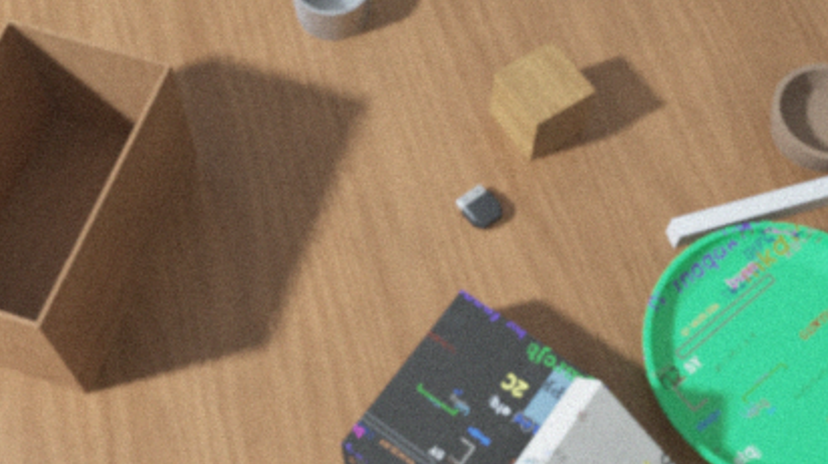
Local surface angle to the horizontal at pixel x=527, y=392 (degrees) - 0 deg
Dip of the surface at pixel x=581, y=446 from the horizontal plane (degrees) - 38 deg
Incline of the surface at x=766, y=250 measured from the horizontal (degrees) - 25 deg
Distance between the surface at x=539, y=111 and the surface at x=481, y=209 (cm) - 7.0 cm
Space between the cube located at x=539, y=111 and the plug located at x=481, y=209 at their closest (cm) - 3.7 cm
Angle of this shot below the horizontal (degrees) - 64 deg
